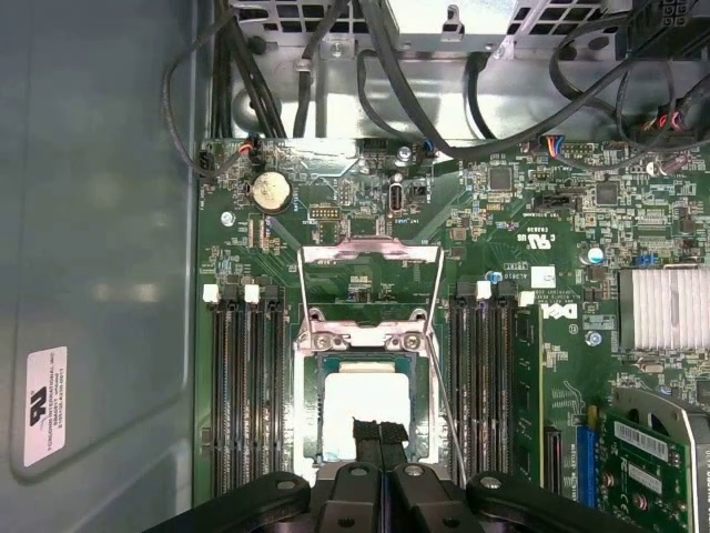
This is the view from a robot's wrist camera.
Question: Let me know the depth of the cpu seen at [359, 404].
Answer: approx. 22.3 centimetres

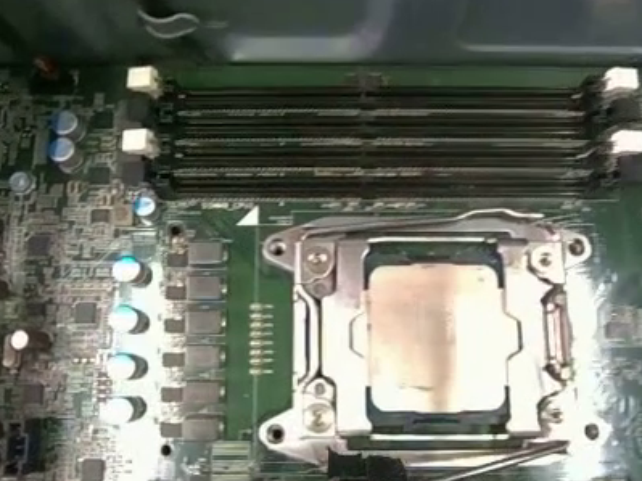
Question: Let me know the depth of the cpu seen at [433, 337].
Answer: approx. 18.9 centimetres

